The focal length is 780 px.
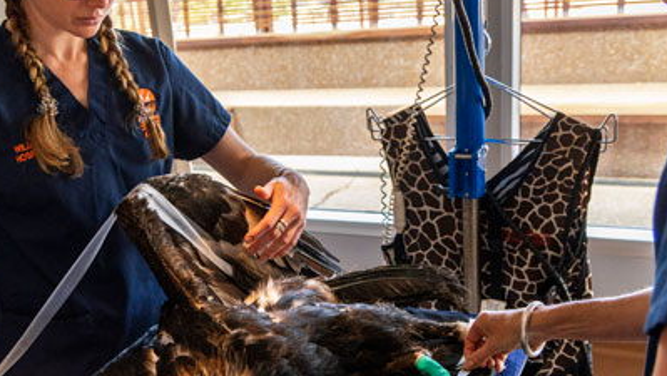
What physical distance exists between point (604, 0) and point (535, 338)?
5.79 ft

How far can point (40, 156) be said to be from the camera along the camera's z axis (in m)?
1.24

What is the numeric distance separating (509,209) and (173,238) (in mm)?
916

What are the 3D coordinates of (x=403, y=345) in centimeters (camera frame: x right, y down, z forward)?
(10, 23, 116)

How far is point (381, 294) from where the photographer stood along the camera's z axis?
4.40 feet

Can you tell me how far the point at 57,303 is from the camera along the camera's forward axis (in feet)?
4.09

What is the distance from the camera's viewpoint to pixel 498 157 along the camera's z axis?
8.24 ft

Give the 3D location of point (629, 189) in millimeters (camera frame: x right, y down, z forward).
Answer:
(964, 8, 2641)

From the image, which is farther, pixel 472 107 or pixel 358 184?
pixel 358 184

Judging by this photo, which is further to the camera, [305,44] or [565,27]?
[305,44]

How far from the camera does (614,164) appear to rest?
2672 millimetres

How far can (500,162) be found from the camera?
98.8 inches

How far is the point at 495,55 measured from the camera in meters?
2.44

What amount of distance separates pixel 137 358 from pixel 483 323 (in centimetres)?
52

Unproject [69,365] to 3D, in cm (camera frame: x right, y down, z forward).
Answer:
(-45, 30, 129)

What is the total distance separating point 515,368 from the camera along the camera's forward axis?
1250mm

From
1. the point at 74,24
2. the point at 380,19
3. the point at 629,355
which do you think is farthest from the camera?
the point at 380,19

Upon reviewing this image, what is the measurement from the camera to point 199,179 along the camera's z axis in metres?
1.34

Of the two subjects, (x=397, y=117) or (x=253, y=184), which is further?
(x=397, y=117)

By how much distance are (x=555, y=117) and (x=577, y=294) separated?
1.37ft

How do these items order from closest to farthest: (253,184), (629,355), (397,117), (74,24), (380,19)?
(74,24) → (253,184) → (397,117) → (629,355) → (380,19)

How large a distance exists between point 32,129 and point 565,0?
5.99 feet

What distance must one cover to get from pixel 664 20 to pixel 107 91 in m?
1.82
